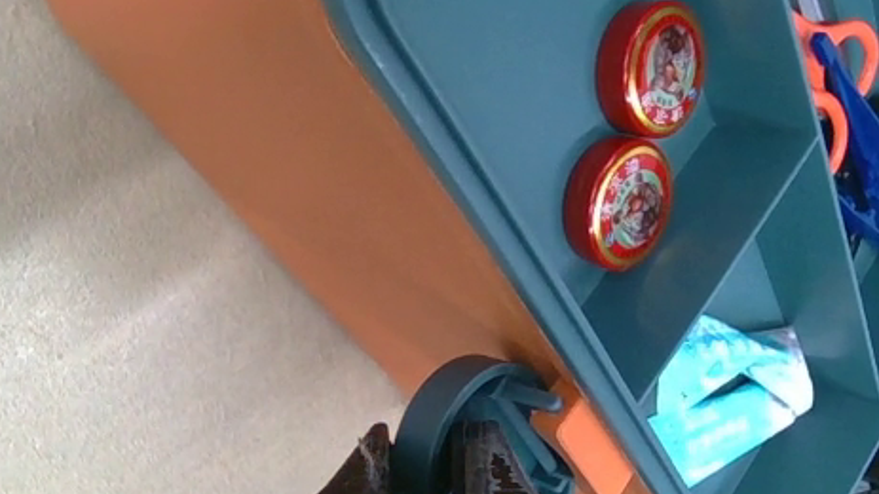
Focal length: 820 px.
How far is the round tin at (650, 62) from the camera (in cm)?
14.6
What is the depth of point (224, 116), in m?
0.14
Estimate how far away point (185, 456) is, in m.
0.23
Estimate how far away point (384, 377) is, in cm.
27.3
